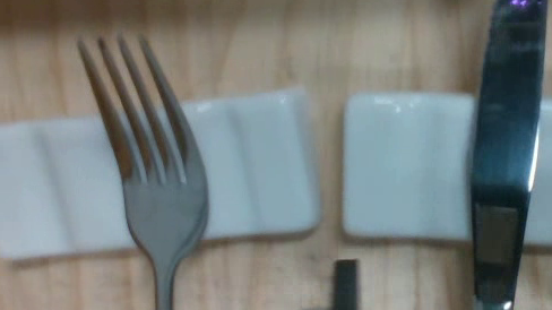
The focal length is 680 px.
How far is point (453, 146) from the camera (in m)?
0.208
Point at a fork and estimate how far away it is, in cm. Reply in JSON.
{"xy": [161, 168], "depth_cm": 21.7}
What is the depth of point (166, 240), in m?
0.220
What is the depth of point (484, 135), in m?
0.204
